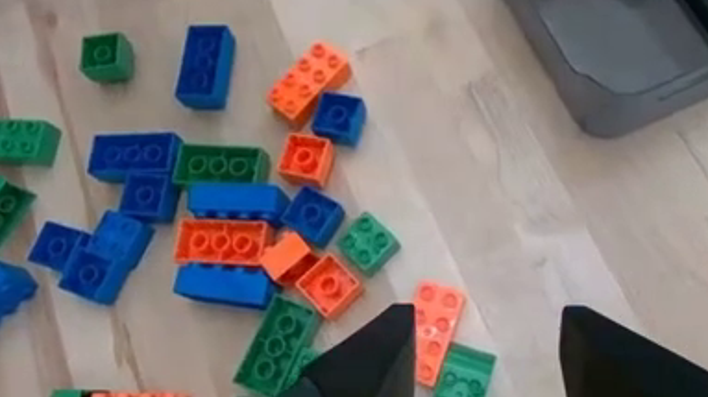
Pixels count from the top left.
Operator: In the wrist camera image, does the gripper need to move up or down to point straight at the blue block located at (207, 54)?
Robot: up
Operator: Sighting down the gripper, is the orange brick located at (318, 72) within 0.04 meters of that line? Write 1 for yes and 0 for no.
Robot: 0
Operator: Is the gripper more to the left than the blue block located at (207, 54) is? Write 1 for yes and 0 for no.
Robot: 0
